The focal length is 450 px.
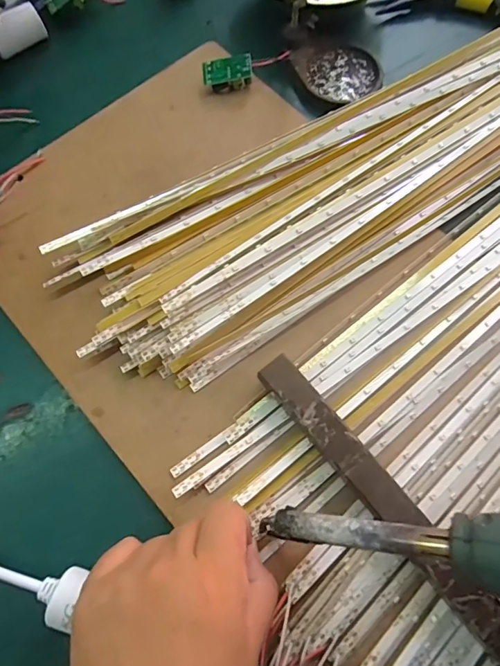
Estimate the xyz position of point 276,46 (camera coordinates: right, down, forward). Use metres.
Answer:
(0.022, -0.240, 0.374)

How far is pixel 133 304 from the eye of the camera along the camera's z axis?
283 mm

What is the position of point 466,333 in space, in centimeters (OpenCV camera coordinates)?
(14.2, 0.0, 29.4)

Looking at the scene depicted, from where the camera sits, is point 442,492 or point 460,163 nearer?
point 442,492

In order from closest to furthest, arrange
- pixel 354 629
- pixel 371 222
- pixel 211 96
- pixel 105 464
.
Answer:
pixel 354 629
pixel 105 464
pixel 371 222
pixel 211 96

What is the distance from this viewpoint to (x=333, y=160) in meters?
0.323

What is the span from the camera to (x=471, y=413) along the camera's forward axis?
0.906ft

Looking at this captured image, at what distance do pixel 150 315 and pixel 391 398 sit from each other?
0.158m

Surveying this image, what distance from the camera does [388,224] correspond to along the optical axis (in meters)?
0.313

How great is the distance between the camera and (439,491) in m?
0.262

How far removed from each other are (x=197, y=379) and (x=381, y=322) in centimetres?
12.6

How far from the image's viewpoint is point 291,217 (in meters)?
0.301

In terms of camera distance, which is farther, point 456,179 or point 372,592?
point 456,179

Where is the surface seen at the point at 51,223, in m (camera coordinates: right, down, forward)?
(-0.143, -0.079, 0.323)

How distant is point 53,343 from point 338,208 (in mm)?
210

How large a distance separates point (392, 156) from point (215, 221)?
0.443ft

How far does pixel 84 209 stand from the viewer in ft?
1.076

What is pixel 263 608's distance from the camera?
217 millimetres

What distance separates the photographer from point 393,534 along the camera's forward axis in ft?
0.651

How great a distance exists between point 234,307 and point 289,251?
55mm

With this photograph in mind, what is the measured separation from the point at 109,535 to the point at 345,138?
304mm

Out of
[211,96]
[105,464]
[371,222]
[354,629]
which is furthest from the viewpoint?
[211,96]

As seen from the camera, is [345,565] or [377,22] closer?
[345,565]
